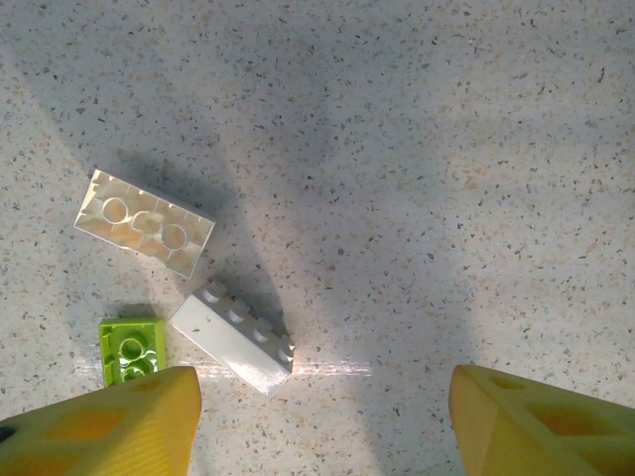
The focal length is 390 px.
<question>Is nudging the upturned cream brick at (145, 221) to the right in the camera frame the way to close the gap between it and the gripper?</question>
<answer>yes</answer>
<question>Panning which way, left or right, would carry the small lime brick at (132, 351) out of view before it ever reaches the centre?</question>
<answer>right</answer>
